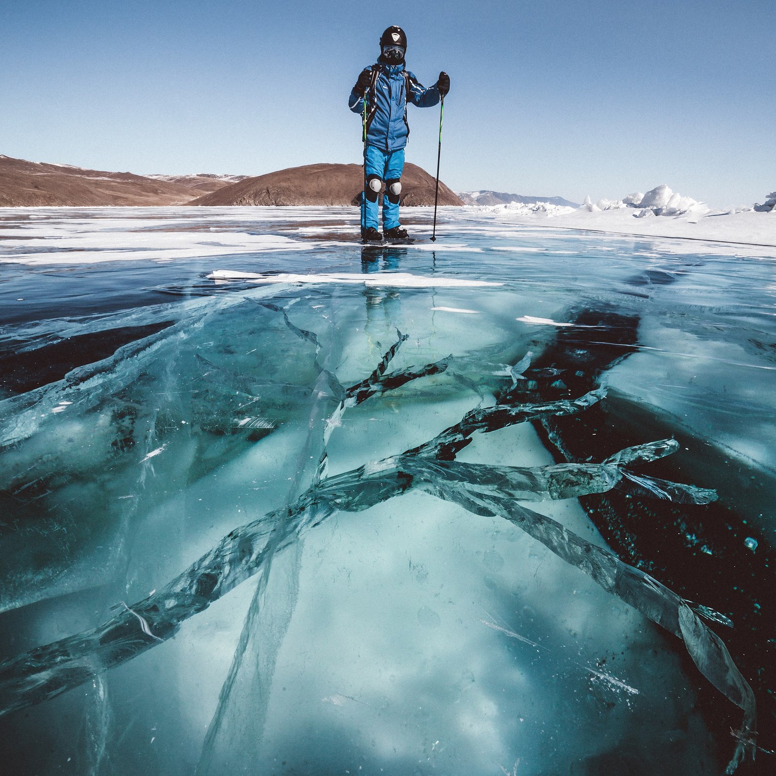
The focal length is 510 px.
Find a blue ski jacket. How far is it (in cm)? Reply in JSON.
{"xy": [391, 105], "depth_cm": 396.0}
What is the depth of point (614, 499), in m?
1.231
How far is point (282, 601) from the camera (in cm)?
113.3
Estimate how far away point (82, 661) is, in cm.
108.2
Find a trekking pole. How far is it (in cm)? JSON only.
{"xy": [437, 184], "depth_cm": 445.8}
